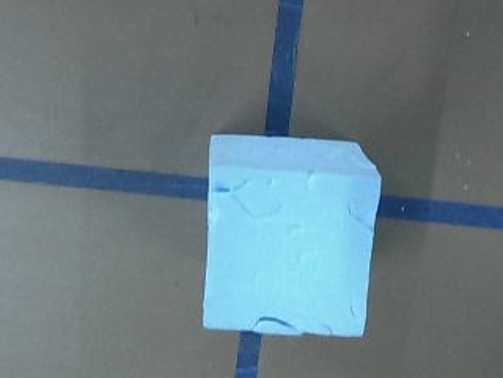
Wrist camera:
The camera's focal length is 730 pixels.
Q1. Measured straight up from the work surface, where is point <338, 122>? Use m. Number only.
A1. 0.000

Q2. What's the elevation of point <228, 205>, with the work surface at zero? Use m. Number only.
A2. 0.058

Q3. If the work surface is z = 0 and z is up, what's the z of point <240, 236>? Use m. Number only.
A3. 0.059

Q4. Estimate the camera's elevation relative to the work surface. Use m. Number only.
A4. 0.300

